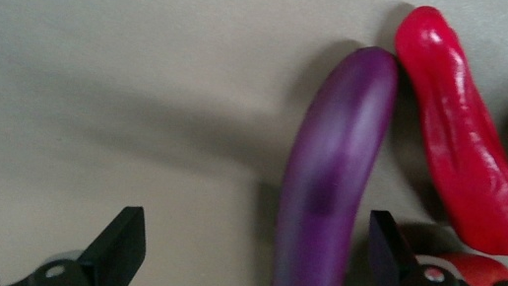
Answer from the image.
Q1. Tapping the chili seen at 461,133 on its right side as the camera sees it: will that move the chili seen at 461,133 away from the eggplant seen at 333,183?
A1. no

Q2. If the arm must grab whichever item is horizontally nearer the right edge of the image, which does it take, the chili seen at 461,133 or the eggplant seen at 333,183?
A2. the chili

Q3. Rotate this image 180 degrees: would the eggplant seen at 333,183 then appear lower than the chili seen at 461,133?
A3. no

